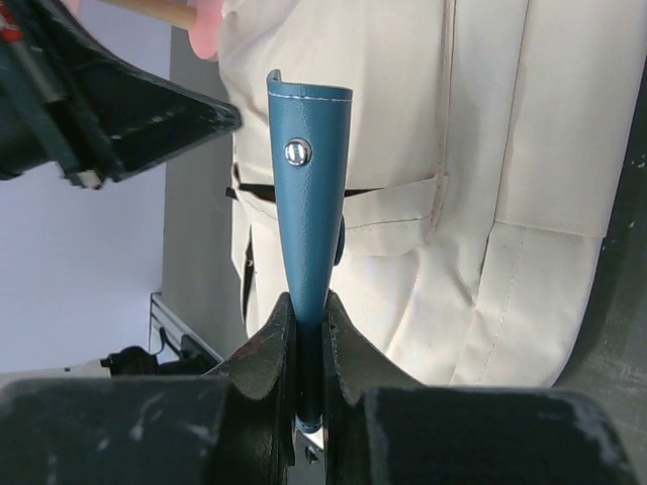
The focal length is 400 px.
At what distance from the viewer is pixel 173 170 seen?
2.358 ft

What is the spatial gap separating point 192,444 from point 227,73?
0.286 meters

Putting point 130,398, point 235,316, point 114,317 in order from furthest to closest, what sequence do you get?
1. point 114,317
2. point 235,316
3. point 130,398

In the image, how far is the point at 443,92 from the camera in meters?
0.215

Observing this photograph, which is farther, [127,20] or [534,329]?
[127,20]

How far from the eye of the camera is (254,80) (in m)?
0.257

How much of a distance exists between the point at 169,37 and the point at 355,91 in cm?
68.7

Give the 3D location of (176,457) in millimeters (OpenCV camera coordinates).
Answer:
(-11, 16, 30)

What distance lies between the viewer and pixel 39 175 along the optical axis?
677 millimetres

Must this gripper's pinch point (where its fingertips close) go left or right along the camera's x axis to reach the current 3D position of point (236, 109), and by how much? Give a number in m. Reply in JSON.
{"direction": "left", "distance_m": 0.053}

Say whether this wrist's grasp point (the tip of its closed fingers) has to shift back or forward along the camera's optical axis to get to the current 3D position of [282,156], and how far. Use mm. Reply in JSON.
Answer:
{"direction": "back", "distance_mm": 53}

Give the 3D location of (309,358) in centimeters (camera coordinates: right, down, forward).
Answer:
(-0.3, 2.8, 9.8)

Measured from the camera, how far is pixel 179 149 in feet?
0.803

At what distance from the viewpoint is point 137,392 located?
0.033m

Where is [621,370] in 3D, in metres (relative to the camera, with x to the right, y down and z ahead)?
(0.151, 0.063, 0.198)

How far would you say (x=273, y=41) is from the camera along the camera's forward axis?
24.9cm

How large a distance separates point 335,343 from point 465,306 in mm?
144

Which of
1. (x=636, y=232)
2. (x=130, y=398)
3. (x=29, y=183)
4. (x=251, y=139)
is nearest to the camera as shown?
(x=130, y=398)

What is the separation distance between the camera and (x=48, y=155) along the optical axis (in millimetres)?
219

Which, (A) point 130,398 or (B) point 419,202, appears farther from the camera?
(B) point 419,202

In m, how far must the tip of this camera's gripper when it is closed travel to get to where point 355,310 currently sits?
0.118

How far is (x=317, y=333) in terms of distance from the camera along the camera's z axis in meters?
0.101

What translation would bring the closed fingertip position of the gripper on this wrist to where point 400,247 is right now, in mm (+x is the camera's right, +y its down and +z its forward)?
(49, -19, 82)

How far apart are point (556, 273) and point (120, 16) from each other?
0.815m

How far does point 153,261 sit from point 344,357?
0.823 meters

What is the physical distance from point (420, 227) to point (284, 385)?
0.170 meters

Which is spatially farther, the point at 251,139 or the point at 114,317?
the point at 114,317
